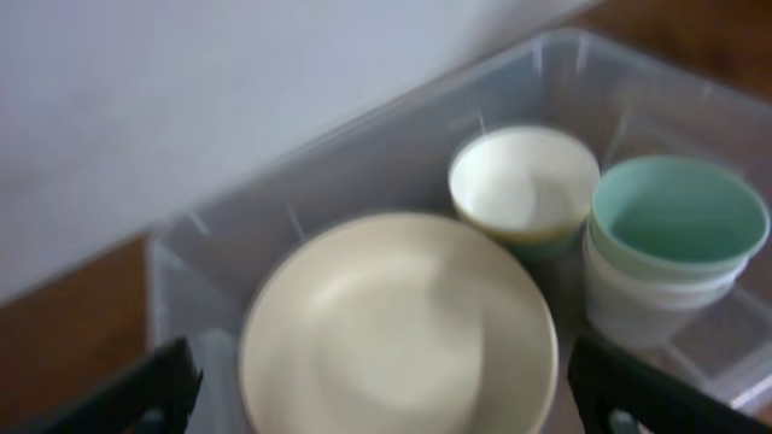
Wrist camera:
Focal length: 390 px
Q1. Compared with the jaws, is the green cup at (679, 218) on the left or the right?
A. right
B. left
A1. A

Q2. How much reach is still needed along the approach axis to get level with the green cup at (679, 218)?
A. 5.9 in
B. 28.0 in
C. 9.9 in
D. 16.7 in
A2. A

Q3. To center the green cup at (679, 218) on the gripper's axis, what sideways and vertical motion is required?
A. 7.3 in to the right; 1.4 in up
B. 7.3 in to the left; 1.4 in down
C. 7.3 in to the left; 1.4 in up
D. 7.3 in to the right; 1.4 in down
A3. D

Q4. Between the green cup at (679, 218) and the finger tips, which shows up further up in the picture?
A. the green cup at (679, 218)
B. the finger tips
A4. A

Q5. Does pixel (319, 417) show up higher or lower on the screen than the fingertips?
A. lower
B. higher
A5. A

